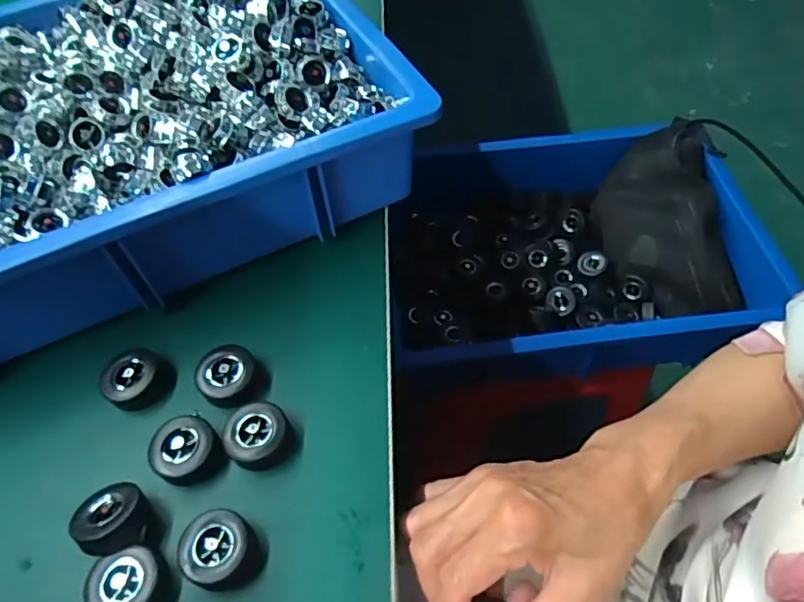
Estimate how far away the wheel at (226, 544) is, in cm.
30.9
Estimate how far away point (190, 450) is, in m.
0.333
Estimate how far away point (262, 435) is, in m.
0.335
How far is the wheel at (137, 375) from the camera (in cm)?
37.1
